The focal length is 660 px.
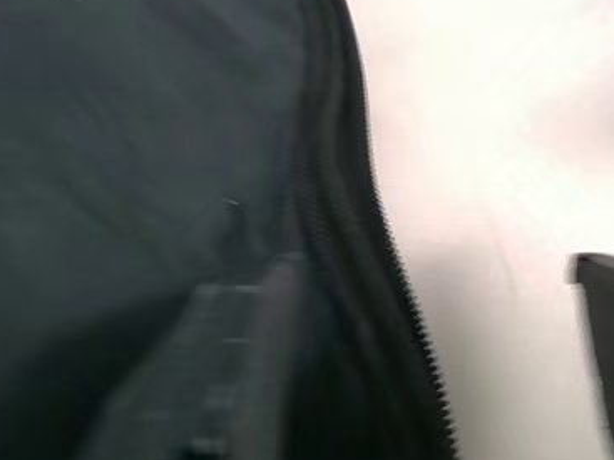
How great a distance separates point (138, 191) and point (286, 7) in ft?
0.21

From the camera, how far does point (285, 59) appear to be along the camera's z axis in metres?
0.14

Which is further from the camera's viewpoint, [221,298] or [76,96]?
[76,96]

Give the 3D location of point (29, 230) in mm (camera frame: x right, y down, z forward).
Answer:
(-44, 0, 109)

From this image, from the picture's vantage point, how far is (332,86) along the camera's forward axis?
0.14 meters

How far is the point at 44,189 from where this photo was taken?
0.11 metres

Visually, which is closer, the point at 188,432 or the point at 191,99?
the point at 188,432

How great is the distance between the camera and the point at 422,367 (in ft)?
0.35

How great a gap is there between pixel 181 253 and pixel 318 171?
3.2 cm

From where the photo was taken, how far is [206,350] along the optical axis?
0.07 metres

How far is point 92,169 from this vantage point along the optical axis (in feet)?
0.39

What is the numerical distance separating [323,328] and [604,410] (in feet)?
0.14

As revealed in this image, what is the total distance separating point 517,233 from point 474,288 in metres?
0.03

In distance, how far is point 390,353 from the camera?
10.6cm

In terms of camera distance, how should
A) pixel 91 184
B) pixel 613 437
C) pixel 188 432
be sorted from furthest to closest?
1. pixel 91 184
2. pixel 613 437
3. pixel 188 432

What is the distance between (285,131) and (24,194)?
0.05 meters

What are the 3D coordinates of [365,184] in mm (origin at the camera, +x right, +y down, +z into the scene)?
(11, -9, 128)

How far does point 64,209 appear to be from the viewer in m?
0.11

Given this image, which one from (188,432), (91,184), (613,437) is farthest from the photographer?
(91,184)

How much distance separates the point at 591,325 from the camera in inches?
3.63

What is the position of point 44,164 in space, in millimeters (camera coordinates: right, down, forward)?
(-44, -11, 116)

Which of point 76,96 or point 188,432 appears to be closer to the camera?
point 188,432
